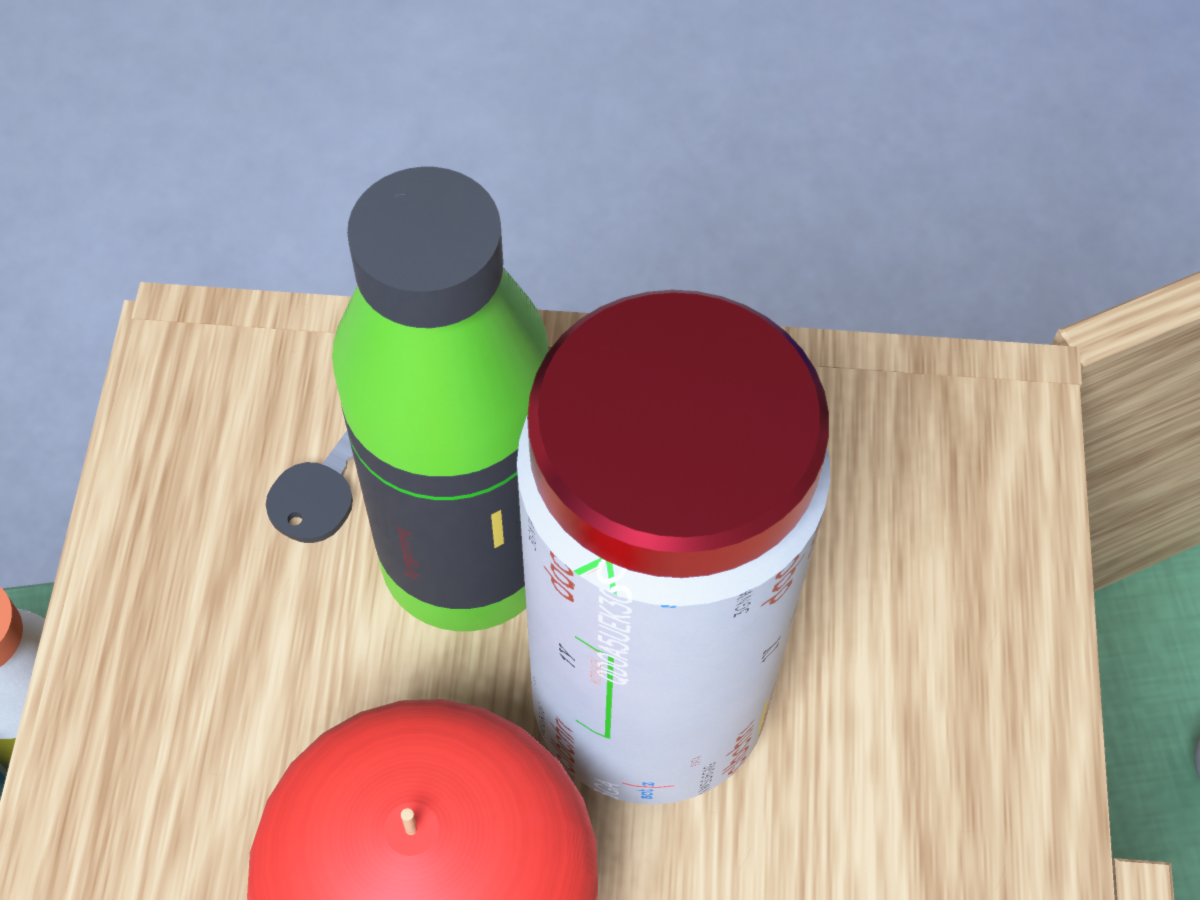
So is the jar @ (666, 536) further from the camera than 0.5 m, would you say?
no
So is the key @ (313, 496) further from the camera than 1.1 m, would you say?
no
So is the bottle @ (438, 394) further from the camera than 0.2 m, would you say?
yes
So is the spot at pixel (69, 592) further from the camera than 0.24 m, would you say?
yes
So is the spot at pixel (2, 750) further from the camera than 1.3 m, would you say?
no
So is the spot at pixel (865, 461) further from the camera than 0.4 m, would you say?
yes
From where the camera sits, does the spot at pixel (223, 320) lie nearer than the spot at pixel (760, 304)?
yes
